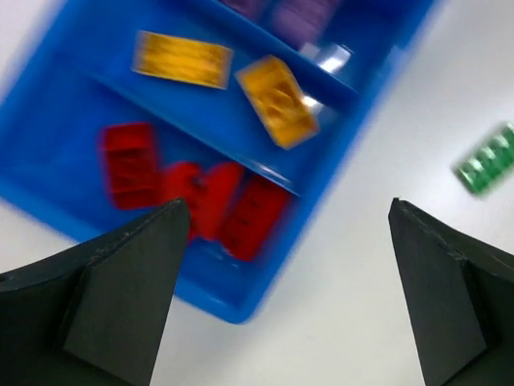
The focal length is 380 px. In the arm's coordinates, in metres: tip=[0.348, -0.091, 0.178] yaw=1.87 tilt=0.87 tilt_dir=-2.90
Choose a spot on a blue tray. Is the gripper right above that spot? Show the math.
Blue tray: pixel (78, 88)
Spot straight below the gripper: (282, 186)
Gap right in the picture ~ -0.146 m
Gap up in the picture ~ 0.073 m
Picture right, in the arm's axes = (cos(yaw), sin(yaw)) = (cos(1.87), sin(1.87)) = (-0.295, 0.956)
Picture up, in the arm's axes = (-sin(yaw), cos(yaw)) = (-0.956, -0.295)
Move = gap right * picture right + gap up * picture up = -0.146 * (-0.295, 0.956) + 0.073 * (-0.956, -0.295) = (-0.027, -0.161) m
Goal = tip + move = (0.348, -0.091) + (-0.027, -0.161) = (0.321, -0.252) m
Distance to move = sqrt((-0.027)**2 + (-0.161)**2) = 0.163 m
Lined up (within 0.02 m)? 0.163 >= 0.02, so no
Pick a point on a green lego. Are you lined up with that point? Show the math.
Green lego: pixel (506, 148)
Spot straight below the gripper: (282, 186)
Gap right in the picture ~ 0.201 m
Gap up in the picture ~ 0.029 m
Picture right, in the arm's axes = (cos(yaw), sin(yaw)) = (cos(1.87), sin(1.87)) = (-0.295, 0.956)
Picture up, in the arm's axes = (-sin(yaw), cos(yaw)) = (-0.956, -0.295)
Move = gap right * picture right + gap up * picture up = 0.201 * (-0.295, 0.956) + 0.029 * (-0.956, -0.295) = (-0.087, 0.184) m
Goal = tip + move = (0.348, -0.091) + (-0.087, 0.184) = (0.261, 0.093) m
Distance to move = sqrt((-0.087)**2 + 0.184**2) = 0.204 m
Lined up (within 0.02 m)? 0.204 >= 0.02, so no
